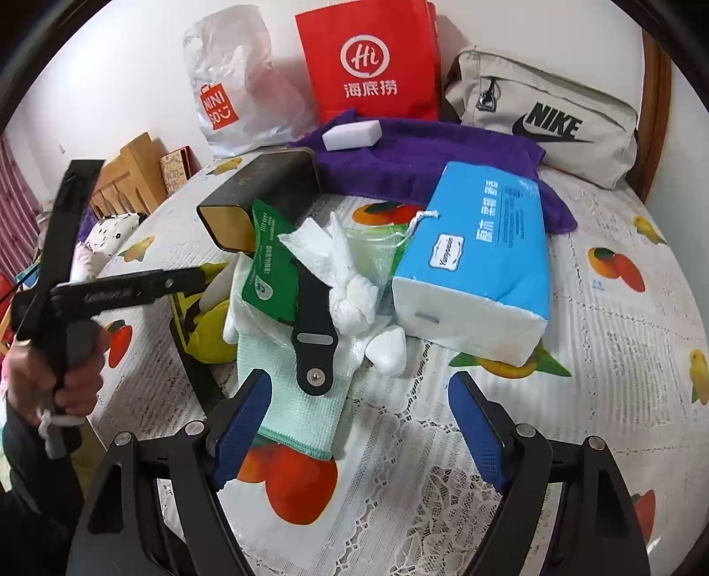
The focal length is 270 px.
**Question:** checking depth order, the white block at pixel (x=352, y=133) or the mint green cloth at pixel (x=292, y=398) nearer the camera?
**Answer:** the mint green cloth

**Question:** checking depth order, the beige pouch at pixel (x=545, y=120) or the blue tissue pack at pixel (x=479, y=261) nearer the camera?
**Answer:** the blue tissue pack

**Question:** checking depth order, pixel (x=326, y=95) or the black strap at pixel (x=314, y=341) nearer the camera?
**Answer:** the black strap at pixel (x=314, y=341)

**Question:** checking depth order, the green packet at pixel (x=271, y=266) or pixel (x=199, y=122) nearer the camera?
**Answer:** the green packet at pixel (x=271, y=266)

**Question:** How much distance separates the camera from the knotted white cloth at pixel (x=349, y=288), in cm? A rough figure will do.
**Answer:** about 16 cm

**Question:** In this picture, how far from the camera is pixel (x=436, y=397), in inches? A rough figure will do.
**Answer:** about 6 in

